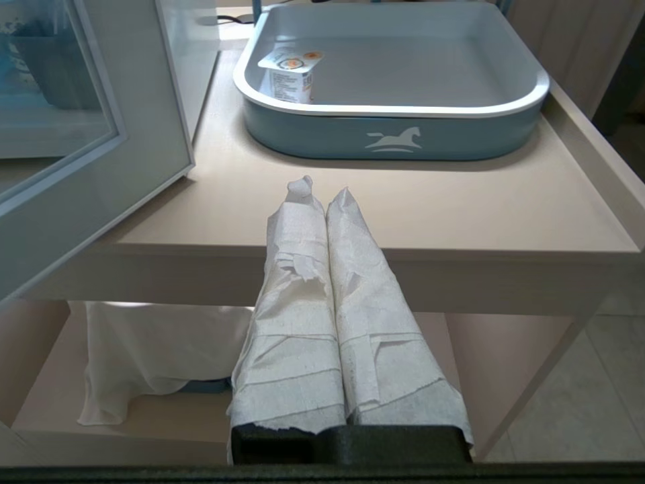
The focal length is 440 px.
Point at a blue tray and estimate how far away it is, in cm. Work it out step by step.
Location: (392, 130)
Opposite edges: (236, 85), (550, 78)
Apparent size = √((550 − 236)² + (85 − 78)²) = 314 px
Actual size ≈ 33.9 cm
Distance = focal length × actual size / apparent size = 440 × 33.9 / 314 = 47.5 cm
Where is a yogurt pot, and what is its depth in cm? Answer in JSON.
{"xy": [289, 74], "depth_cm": 48.1}
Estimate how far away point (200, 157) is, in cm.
48.1
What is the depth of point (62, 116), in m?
0.45
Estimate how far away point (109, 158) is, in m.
0.36
